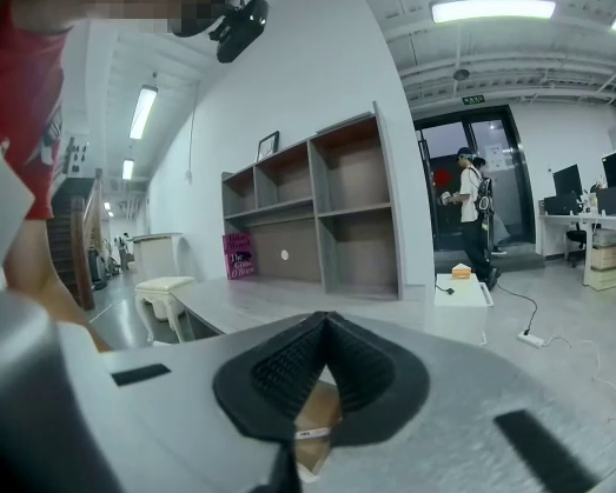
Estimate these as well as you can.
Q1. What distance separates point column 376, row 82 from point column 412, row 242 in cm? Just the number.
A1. 64.2

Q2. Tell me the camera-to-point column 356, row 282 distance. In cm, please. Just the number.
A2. 67.1

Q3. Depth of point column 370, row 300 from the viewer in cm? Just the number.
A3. 50.1

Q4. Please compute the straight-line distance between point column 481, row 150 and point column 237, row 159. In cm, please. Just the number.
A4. 366.6

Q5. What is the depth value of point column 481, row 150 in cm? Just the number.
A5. 192.7

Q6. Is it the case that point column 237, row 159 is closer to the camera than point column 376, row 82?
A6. No.

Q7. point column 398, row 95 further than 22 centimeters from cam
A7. Yes.

